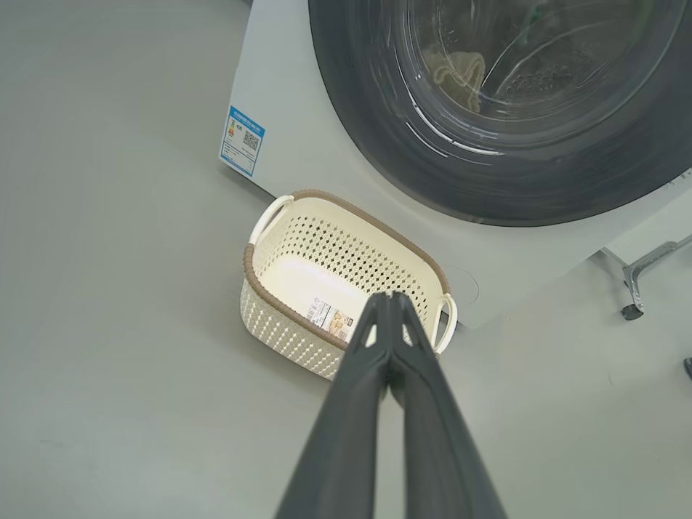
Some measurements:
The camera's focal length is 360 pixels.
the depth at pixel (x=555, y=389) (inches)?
roughly 29 in
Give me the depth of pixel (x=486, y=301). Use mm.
roughly 628 mm
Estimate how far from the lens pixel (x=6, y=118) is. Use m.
roughly 0.59 m
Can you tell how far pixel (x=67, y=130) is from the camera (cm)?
roughly 62 cm
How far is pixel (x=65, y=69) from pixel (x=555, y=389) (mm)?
roughly 1189 mm
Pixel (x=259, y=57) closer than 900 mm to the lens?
yes
